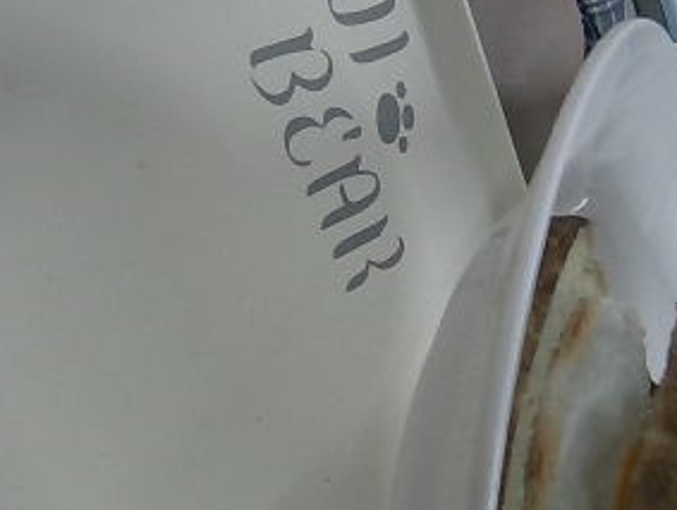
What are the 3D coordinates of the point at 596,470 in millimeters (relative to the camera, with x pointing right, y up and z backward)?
(43, -35, -184)

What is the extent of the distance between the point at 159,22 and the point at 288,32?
0.151 feet

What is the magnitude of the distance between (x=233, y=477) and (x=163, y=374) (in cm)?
3.9

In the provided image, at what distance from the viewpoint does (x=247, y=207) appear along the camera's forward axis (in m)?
0.29

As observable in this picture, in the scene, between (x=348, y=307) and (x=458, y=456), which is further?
(x=348, y=307)

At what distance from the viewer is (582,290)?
0.641 feet

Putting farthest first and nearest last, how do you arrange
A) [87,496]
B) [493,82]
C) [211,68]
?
[493,82] → [211,68] → [87,496]

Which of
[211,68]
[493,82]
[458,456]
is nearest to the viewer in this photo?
[458,456]

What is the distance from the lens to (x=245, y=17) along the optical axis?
0.28 m

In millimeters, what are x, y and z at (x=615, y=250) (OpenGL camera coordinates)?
(69, 1, -274)

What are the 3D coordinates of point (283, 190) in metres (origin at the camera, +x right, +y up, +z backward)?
(-0.015, 0.017, -0.300)

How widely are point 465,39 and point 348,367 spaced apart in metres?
0.11

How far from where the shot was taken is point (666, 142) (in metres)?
0.28

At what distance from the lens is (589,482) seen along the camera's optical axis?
0.599ft

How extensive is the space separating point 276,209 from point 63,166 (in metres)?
0.07

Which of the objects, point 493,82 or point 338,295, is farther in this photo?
point 493,82

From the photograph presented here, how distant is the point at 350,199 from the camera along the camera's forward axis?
324 mm

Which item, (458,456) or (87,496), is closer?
(458,456)

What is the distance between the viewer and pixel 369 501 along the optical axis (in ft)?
1.12

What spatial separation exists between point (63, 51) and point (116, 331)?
0.06 meters

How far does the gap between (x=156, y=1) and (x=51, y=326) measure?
0.08 metres

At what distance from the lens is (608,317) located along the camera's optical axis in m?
0.20

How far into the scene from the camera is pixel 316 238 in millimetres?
312
